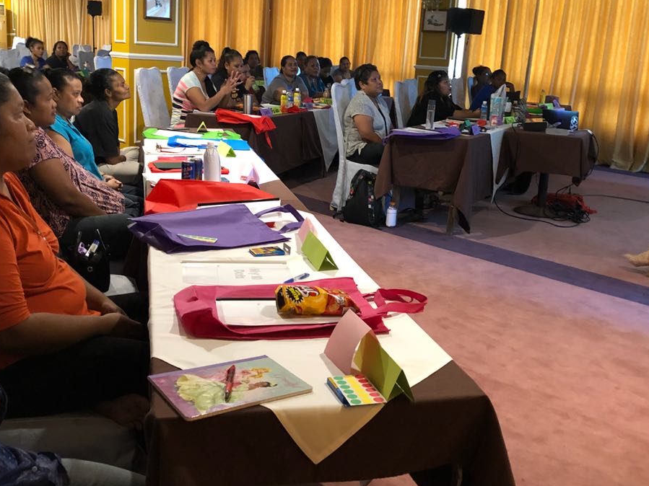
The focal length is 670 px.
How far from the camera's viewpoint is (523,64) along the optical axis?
8193 mm

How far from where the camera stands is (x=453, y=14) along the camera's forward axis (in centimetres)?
662

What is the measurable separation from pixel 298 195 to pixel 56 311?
157 inches

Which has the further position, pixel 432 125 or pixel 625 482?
pixel 432 125

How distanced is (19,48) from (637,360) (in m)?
10.6

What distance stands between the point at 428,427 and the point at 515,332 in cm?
200

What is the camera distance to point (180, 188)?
7.50 ft

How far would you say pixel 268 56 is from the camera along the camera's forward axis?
36.6 feet

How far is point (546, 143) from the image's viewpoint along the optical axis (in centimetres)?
498

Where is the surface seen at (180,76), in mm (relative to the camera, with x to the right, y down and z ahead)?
(-1313, -1522, 6092)

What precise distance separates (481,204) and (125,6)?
12.6 ft

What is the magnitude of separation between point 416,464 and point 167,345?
0.52 metres

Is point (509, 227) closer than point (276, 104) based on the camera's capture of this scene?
Yes

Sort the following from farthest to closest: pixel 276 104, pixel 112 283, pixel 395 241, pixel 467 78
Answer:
pixel 467 78
pixel 276 104
pixel 395 241
pixel 112 283

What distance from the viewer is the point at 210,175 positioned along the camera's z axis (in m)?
2.57

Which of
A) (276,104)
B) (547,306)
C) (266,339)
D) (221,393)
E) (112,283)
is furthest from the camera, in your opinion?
(276,104)

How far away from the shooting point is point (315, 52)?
1050 cm

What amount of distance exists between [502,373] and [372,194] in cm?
223

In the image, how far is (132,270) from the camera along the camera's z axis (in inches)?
90.4

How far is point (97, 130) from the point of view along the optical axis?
11.9 feet

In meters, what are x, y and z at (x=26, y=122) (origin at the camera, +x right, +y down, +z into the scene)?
(-0.71, -0.29, 1.60)

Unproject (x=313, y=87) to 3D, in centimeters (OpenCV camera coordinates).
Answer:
(-13, -185, 792)

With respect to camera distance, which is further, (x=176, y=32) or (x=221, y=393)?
(x=176, y=32)
